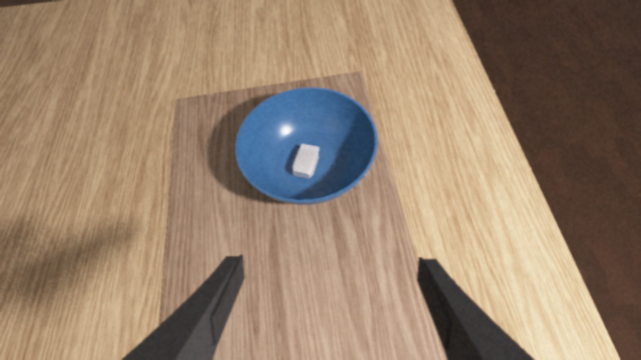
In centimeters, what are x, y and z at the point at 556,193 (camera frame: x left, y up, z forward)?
(-83.3, -4.8, 130.1)

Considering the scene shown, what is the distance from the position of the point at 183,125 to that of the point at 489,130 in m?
0.420

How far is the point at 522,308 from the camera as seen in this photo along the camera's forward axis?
37.4cm

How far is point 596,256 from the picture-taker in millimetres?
1179

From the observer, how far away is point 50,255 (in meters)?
0.435

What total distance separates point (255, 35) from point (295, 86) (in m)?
0.145

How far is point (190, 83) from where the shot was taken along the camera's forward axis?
569mm

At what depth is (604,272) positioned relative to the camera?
1153 millimetres

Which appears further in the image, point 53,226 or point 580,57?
point 580,57

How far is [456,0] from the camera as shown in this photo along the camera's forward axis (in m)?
1.891

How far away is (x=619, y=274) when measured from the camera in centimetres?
114.7

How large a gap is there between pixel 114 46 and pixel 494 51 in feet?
5.248

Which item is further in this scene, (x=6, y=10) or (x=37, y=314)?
(x=6, y=10)

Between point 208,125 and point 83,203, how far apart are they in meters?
0.186

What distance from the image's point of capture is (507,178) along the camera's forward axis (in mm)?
451

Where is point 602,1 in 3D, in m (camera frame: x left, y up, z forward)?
(-1.391, 0.882, 1.818)

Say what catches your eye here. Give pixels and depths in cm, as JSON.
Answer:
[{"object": "bowl", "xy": [311, 126], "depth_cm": 49.0}, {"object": "plug", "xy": [305, 161], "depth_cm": 45.6}]

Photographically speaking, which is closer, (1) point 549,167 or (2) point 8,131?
(2) point 8,131
